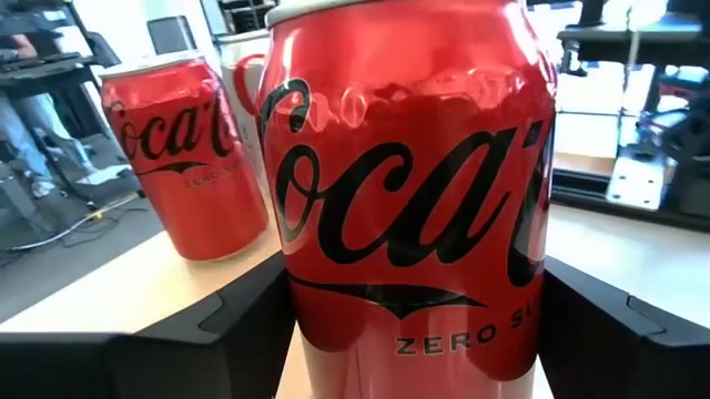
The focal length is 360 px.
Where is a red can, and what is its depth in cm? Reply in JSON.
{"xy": [166, 106], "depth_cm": 18.1}
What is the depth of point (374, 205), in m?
0.064
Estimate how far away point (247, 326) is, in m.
0.071
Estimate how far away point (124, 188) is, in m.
2.683
